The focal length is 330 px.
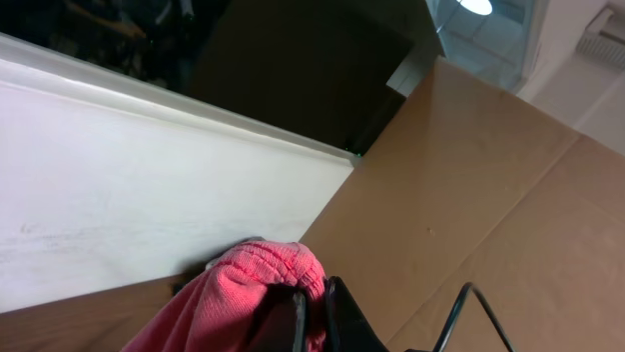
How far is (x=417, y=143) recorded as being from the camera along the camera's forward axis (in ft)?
3.08

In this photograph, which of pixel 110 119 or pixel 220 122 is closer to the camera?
pixel 110 119

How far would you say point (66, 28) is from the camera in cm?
35.3

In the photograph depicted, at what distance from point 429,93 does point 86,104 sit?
0.84 meters

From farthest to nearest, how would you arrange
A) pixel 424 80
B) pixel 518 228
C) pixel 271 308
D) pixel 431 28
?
pixel 424 80 → pixel 431 28 → pixel 518 228 → pixel 271 308

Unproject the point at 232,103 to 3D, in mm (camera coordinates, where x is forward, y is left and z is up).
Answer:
(576, 142, 128)

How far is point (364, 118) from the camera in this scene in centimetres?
92.6

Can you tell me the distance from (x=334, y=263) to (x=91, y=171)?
2.491 ft

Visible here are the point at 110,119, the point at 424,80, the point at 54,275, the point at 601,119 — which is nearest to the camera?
the point at 110,119

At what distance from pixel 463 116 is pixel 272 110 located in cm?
54.9

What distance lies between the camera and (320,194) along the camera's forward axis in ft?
3.25

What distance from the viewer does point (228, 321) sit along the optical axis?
0.09 m

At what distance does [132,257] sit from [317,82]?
0.50m

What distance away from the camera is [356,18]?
66.2cm

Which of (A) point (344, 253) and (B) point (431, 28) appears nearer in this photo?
(B) point (431, 28)

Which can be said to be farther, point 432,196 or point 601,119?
point 601,119

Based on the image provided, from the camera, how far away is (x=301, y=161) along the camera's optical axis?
2.561 feet

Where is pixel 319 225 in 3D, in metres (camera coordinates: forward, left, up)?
(1.071, -0.025, -0.163)

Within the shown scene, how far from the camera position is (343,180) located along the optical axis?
1.04 metres

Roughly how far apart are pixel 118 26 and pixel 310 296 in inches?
17.04

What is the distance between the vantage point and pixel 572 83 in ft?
7.63

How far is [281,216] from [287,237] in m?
0.15

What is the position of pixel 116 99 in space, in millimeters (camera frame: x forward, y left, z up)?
(391, 237, 92)
